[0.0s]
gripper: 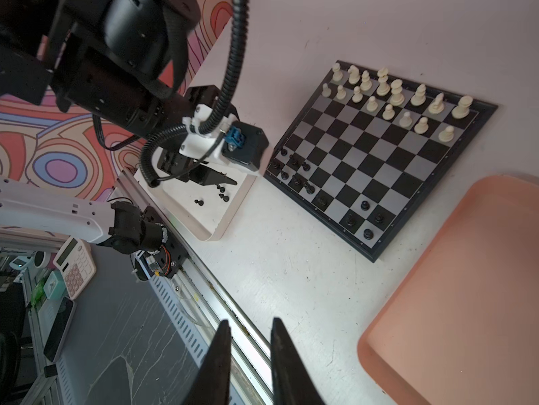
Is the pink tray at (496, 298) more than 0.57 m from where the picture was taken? No.
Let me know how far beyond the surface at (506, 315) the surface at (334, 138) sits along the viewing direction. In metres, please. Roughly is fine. Around 0.12 m.
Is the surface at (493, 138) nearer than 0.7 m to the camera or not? Yes.
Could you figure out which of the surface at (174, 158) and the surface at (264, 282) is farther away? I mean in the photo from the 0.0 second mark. The surface at (264, 282).
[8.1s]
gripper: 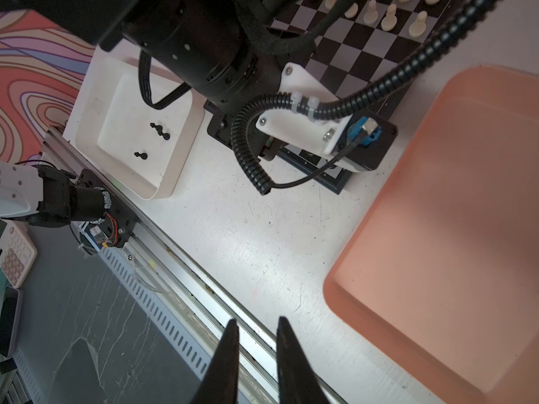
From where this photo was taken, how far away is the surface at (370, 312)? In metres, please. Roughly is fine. Around 0.27 m.
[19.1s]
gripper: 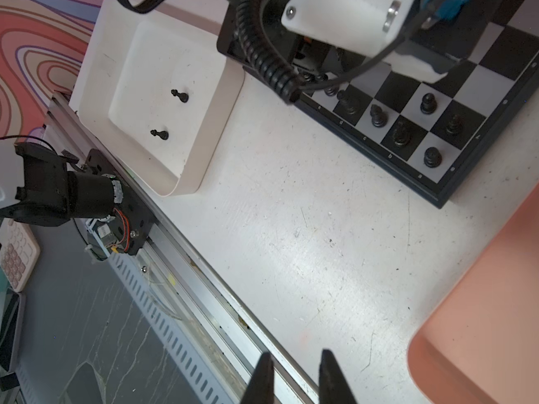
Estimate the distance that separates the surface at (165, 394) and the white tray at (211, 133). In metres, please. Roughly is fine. Around 0.33 m.
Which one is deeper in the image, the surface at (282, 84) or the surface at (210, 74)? The surface at (210, 74).
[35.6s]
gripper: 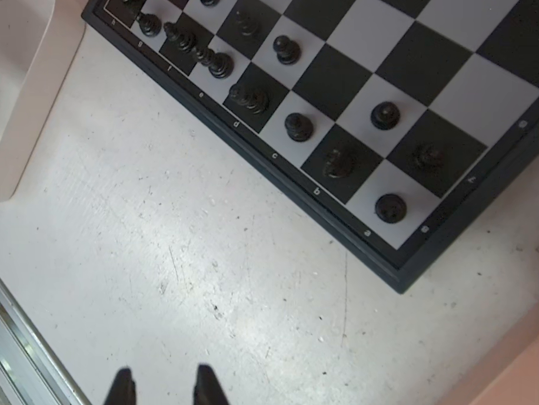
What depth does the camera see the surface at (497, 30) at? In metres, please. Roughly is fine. Around 0.20 m.
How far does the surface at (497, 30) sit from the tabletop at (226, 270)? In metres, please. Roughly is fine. Around 0.17 m.
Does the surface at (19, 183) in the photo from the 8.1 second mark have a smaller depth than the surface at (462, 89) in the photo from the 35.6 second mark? No.
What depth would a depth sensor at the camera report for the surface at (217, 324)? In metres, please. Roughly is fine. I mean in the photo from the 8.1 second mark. Around 0.35 m.
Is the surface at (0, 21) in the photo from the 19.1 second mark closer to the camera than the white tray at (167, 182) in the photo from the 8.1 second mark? No.
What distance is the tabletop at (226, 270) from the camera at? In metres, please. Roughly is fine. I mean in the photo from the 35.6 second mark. Around 0.25 m.
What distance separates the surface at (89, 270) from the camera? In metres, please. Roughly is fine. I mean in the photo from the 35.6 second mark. Around 0.27 m.
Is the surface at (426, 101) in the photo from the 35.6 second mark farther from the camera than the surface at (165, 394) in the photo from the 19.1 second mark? No.
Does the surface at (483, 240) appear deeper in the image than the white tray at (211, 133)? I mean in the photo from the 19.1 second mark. No.
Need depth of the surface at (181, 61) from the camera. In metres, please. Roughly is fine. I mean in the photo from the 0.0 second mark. Around 0.17 m.
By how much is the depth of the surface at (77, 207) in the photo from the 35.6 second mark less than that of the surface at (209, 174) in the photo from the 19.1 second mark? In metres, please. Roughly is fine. 0.09 m.
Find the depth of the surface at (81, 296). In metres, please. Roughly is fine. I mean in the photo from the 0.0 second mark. Around 0.61 m.
